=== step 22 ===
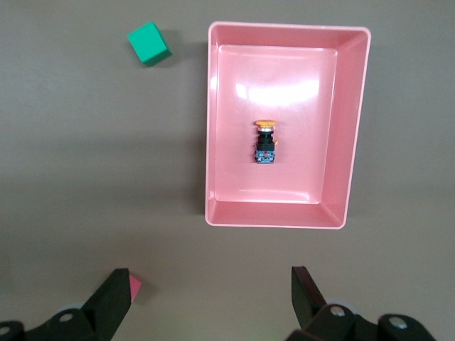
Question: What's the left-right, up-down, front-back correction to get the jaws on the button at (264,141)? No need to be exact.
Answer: right: 8 centimeters; up: 8 centimeters; forward: 35 centimeters

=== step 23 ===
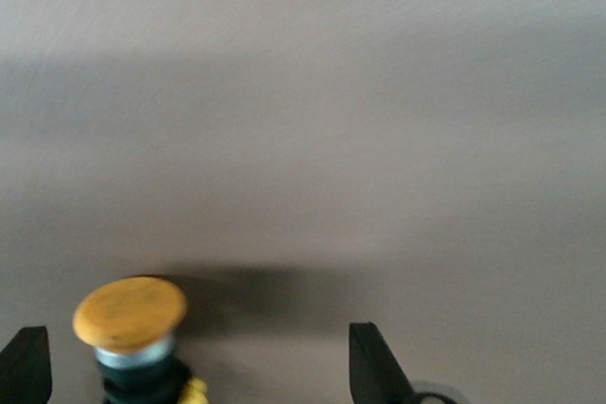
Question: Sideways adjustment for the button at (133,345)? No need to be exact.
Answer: left: 2 centimeters

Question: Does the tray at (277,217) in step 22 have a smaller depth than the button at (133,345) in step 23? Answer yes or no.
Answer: no

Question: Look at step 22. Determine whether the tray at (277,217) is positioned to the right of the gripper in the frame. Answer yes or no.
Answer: yes

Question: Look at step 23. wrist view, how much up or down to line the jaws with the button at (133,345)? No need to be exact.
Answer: down: 1 centimeter

